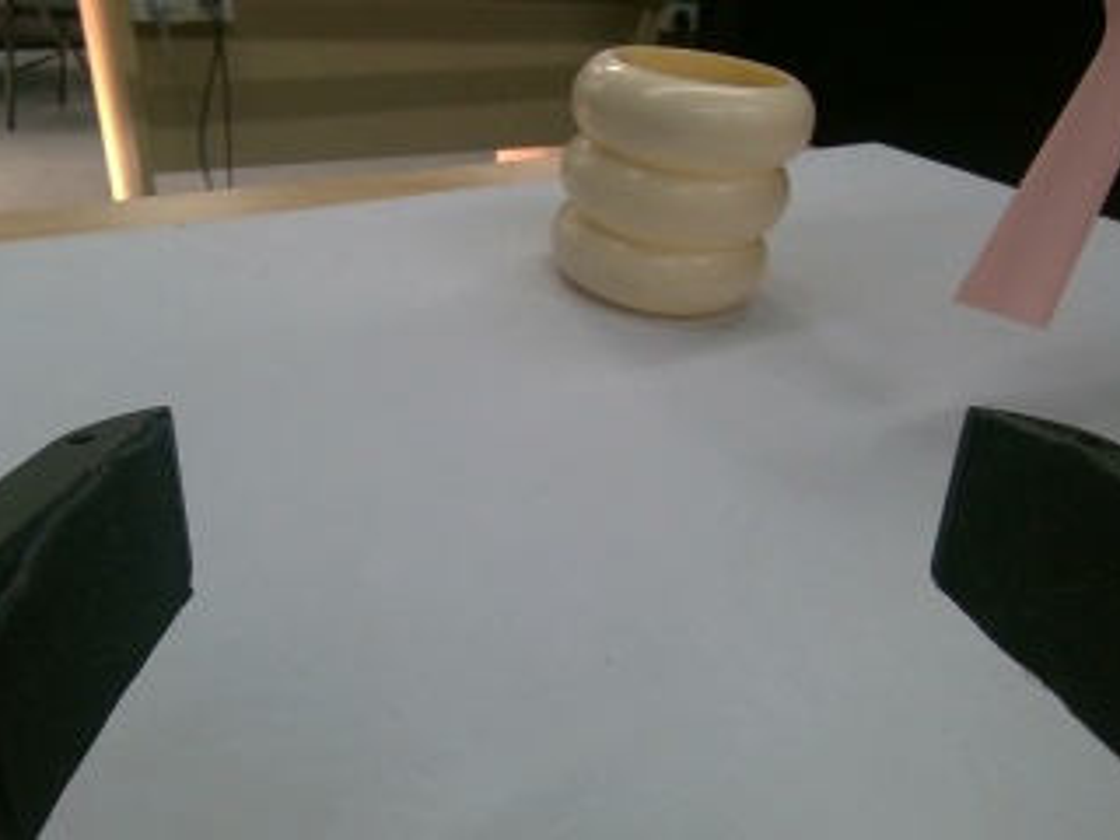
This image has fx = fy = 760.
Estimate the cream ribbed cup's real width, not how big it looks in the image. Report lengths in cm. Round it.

10

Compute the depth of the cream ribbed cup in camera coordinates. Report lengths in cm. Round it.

31

